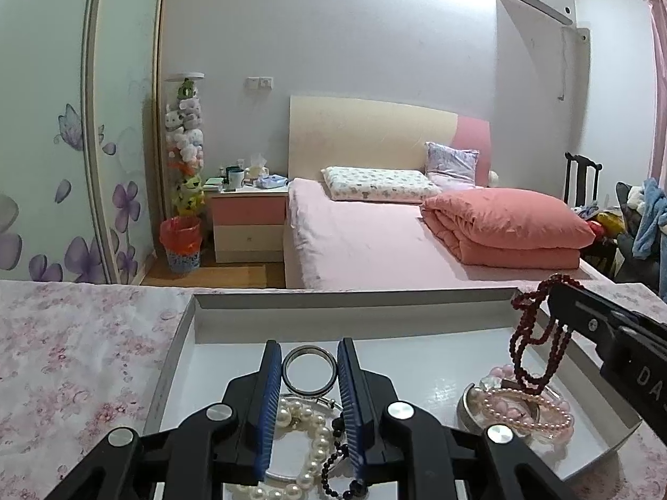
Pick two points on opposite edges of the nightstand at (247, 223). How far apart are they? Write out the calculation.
True size ≈ 46.6 cm
Endpoints: (247, 186), (249, 262)
Size in pixels = sqrt((249 - 247)^2 + (262 - 186)^2) = 76 px
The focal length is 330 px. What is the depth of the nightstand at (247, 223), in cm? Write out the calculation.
Distance = focal length * true size / size in pixels = 330 * 46.6 / 76 = 202.3 cm
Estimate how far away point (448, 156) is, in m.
2.001
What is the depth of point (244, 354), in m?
0.254
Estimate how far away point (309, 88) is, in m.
1.915
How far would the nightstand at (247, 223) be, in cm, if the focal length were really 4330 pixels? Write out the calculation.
Distance = focal length * true size / size in pixels = 4330 * 46.6 / 76 = 2655.0 cm
